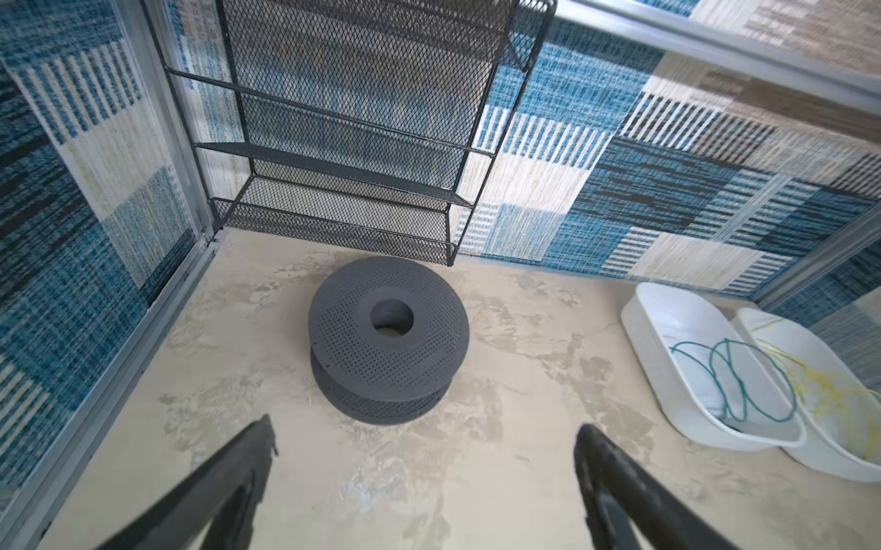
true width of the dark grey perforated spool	18.8 cm
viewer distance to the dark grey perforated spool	35.9 cm
